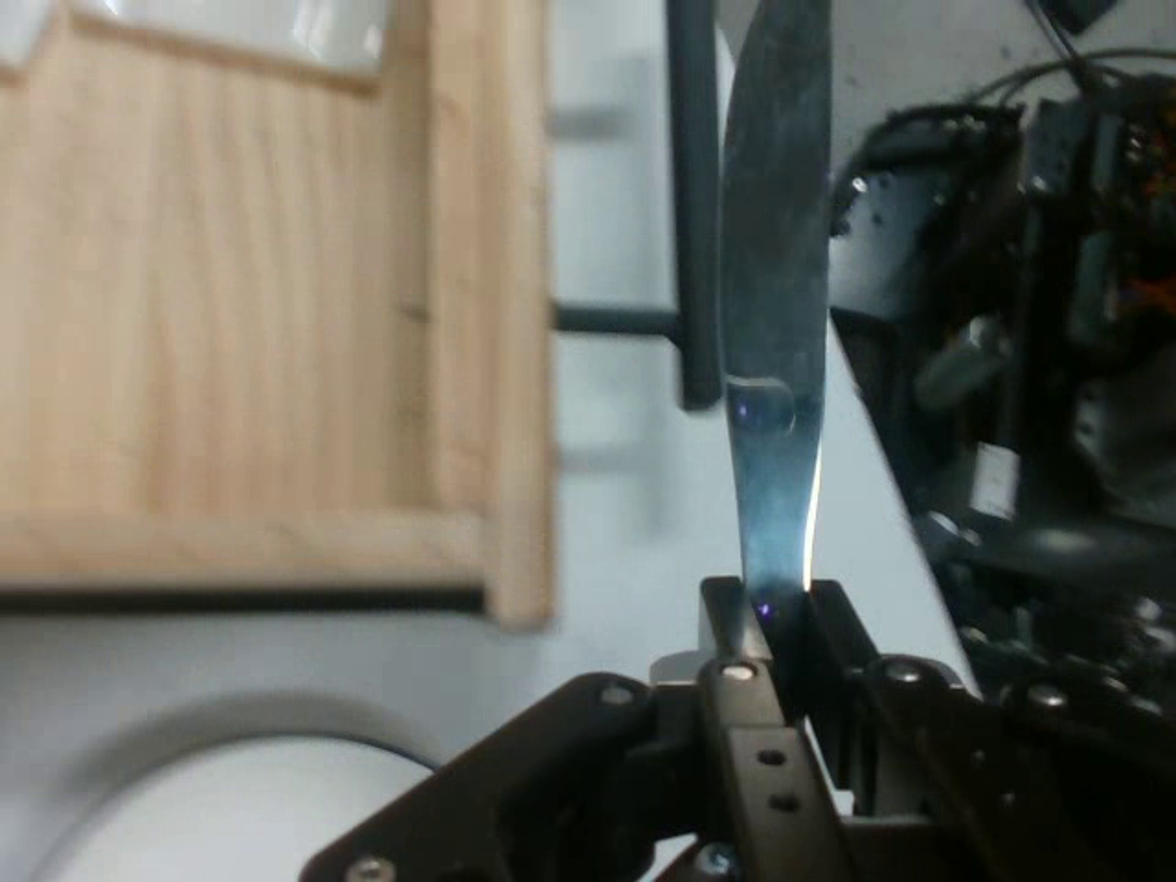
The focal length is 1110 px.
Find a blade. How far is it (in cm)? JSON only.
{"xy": [774, 243], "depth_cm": 17.6}
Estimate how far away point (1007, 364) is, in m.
0.672
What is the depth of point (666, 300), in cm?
39.2
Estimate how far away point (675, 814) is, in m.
0.136
